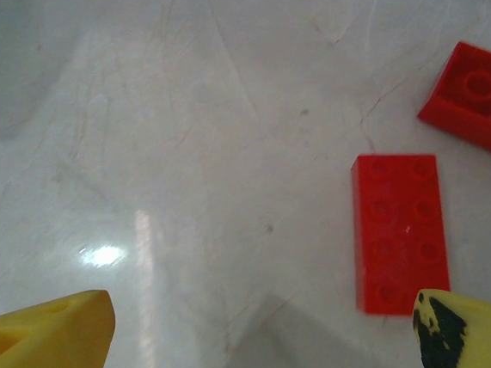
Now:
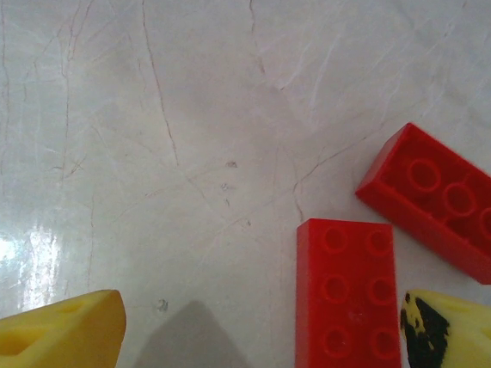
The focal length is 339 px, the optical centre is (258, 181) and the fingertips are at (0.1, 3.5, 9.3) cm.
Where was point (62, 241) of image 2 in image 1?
[186, 191]
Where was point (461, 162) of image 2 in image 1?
out of view
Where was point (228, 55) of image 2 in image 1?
[285, 23]
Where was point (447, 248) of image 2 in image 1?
out of view
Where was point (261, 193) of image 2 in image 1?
[333, 131]
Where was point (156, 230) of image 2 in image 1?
[252, 174]
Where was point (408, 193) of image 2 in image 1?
[466, 104]
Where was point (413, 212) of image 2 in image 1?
[472, 120]
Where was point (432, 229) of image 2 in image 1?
out of view
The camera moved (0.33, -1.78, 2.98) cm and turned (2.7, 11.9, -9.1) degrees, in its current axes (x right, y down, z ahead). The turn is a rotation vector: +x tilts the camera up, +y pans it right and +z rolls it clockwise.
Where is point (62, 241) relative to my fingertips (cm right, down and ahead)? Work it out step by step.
Match in image 1: (186, 191)
Lens distortion: small
Without the rotation = (186, 191) rotated by (-2.7, -11.9, 9.1) degrees = (106, 190)
Parallax in y = 190 - 241 = -51 px
Pixels from centre = 190 - 181 = 9 px
Depth = (focal length × move down - pixels from centre × move ahead) / parallax = (339 × (-1.78) - 9 × 2.98) / (-51) = (-603.42 - 26.82) / (-51) = -630.24 / (-51) = 12.4 cm
Right of the camera = (x - centre x) × depth / focal length = (62 - 258) × 12.4 / 339 = -7.2 cm
Down from the camera = (y - centre y) × depth / focal length = (241 - 181) × 12.4 / 339 = 2.2 cm
Offset = (right, down, depth) - fingertips = (-7.2, 2.2, 12.4) - (0.1, 3.5, 9.3) = (-7.3, -1.3, 3.1) cm
Is that point where the fingertips would close? no
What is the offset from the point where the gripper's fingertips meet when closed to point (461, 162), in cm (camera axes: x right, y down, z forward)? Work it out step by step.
Match in image 1: out of view, so can't triangulate
Estimated depth ≈ 13.1 cm
Right of the camera = (x - centre x) × depth / focal length = (461 - 258) × 13.1 / 339 = 7.8 cm
Down from the camera = (y - centre y) × depth / focal length = (162 - 181) × 13.1 / 339 = -0.7 cm
Offset = (right, down, depth) - fingertips = (7.8, -0.7, 13.1) - (0.1, 3.5, 9.3) = (7.7, -4.2, 3.8) cm
Is that point where the fingertips would close? no
